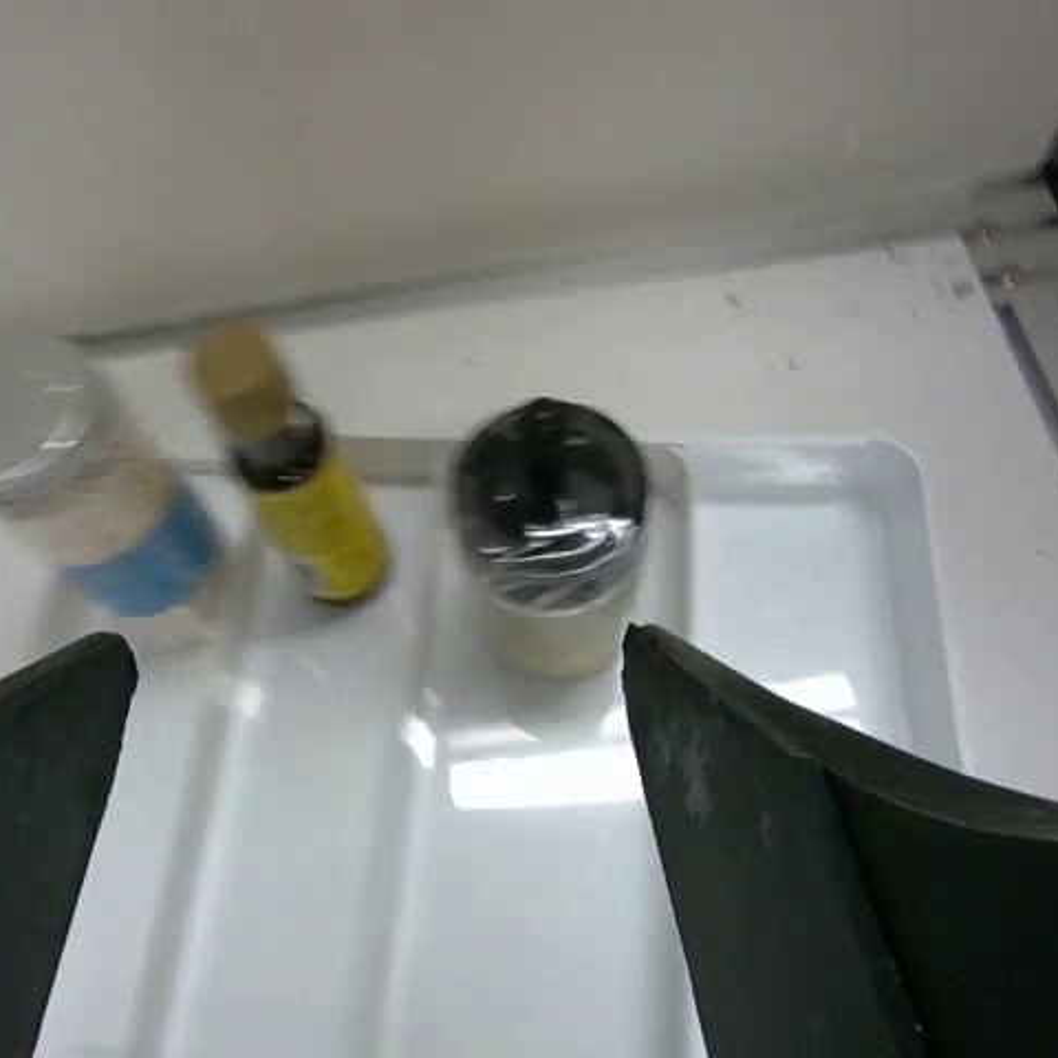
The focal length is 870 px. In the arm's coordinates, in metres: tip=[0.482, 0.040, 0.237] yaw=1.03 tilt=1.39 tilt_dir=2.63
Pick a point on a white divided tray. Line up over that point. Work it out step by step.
White divided tray: pixel (373, 843)
Spot straight below the gripper: (486, 851)
Error right in the picture ≈ -0.043 m
Error up in the picture ≈ 0.004 m
Picture right, in the arm's axes = (cos(yaw), sin(yaw)) = (cos(1.03), sin(1.03)) = (0.515, 0.857)
Picture up, in the arm's axes = (-sin(yaw), cos(yaw)) = (-0.857, 0.515)
Move = error right × picture right + error up × picture up = -0.043 × (0.515, 0.857) + 0.004 × (-0.857, 0.515) = (-0.026, -0.035) m
Target = tip + move = (0.482, 0.040) + (-0.026, -0.035) = (0.456, 0.005) m
Length of the move = √((-0.026)² + (-0.035)²) = 0.044 m
Lined up already (within 0.02 m)? 0.044 ≥ 0.02, so no
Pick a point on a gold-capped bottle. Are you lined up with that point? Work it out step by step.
Gold-capped bottle: pixel (309, 501)
Spot straight below the gripper: (486, 851)
Error right in the picture ≈ -0.047 m
Error up in the picture ≈ 0.099 m
Picture right, in the arm's axes = (cos(yaw), sin(yaw)) = (cos(1.03), sin(1.03)) = (0.515, 0.857)
Picture up, in the arm's axes = (-sin(yaw), cos(yaw)) = (-0.857, 0.515)
Move = error right × picture right + error up × picture up = -0.047 × (0.515, 0.857) + 0.099 × (-0.857, 0.515) = (-0.109, 0.011) m
Target = tip + move = (0.482, 0.040) + (-0.109, 0.011) = (0.373, 0.051) m
Length of the move = √((-0.109)² + 0.011²) = 0.110 m
Lined up (within 0.02 m)? 0.110 ≥ 0.02, so no
